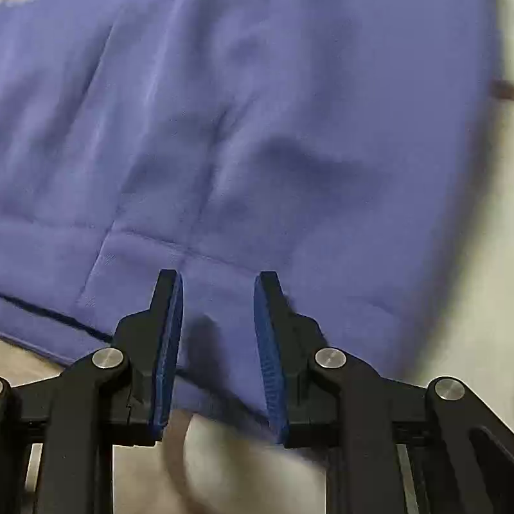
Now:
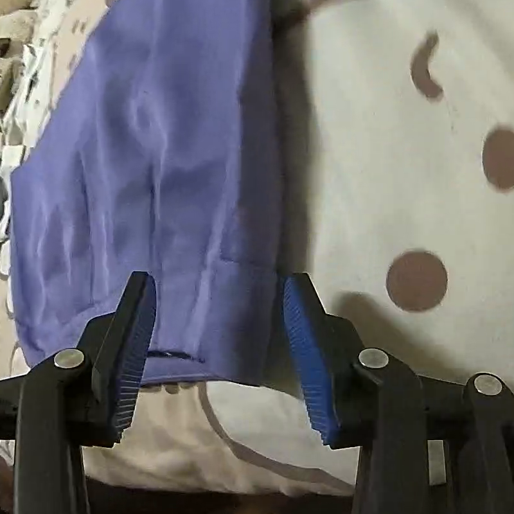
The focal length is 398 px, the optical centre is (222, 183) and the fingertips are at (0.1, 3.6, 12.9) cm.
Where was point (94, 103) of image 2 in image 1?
out of view
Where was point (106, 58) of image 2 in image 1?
out of view
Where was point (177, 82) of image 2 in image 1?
[330, 47]
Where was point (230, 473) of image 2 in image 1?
out of view
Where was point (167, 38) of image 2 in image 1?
[319, 0]
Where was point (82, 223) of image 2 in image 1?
[66, 112]
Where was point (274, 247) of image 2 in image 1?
[428, 313]
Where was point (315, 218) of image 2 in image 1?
[467, 299]
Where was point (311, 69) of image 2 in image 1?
[507, 153]
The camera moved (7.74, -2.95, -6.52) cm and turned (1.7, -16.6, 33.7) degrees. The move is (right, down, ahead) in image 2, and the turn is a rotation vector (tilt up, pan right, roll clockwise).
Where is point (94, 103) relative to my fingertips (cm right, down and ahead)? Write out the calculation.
In image 1: out of view, so can't triangulate
Depth by eye: about 31.9 cm
Right of the camera: about -10.7 cm
Down from the camera: about -6.7 cm
Offset = (right, down, depth) - fingertips = (-10.7, -6.7, 31.9) - (0.1, 3.6, 12.9) = (-10.8, -10.3, 19.0) cm
Is that point where the fingertips would close? no
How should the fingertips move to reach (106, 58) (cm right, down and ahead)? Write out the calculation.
In image 1: out of view, so can't triangulate
Depth by eye: about 32.1 cm
Right of the camera: about -10.0 cm
Down from the camera: about -10.8 cm
Offset = (right, down, depth) - fingertips = (-10.0, -10.8, 32.1) - (0.1, 3.6, 12.9) = (-10.1, -14.4, 19.2) cm
Is that point where the fingertips would close? no
